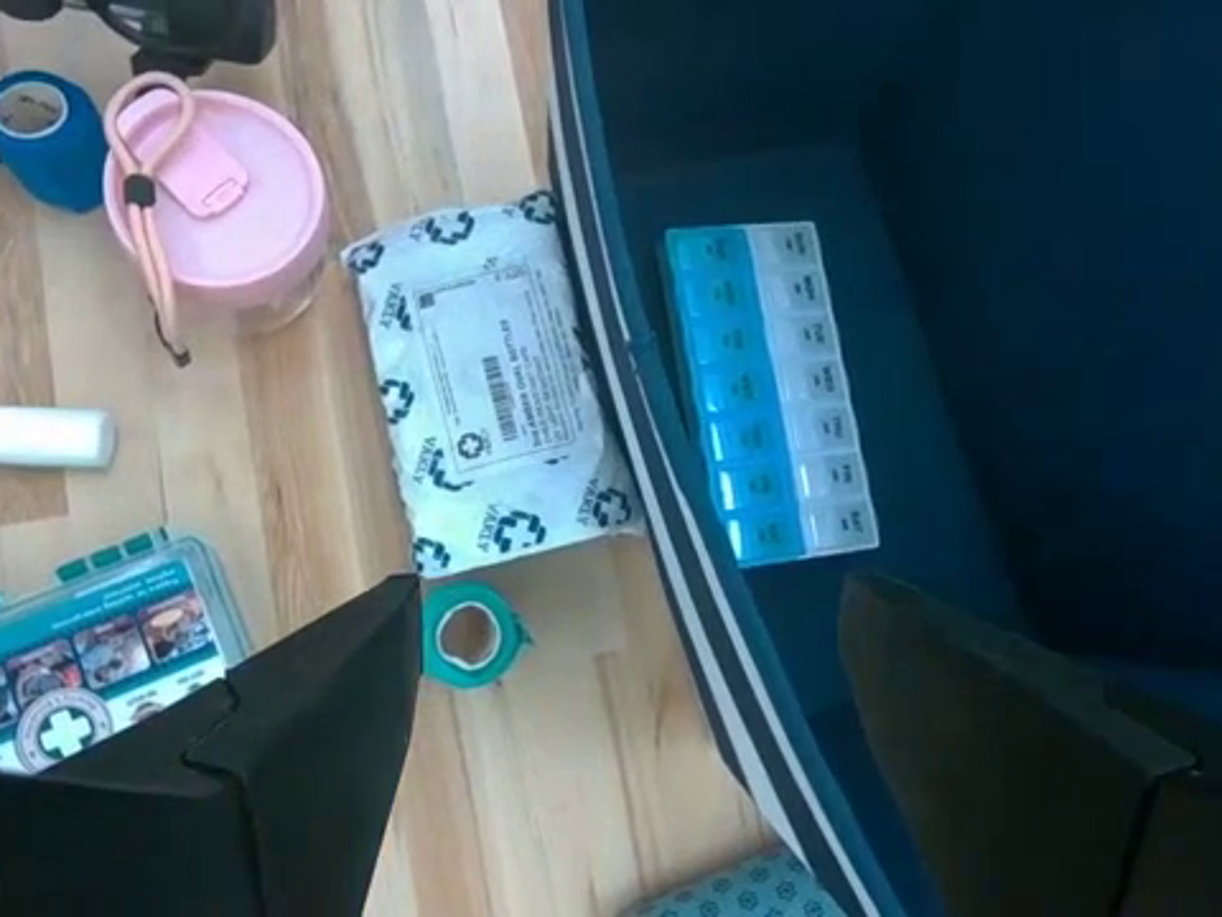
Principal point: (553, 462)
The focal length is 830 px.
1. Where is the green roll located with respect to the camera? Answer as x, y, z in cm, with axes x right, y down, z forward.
[-4.1, 7.9, 38.4]
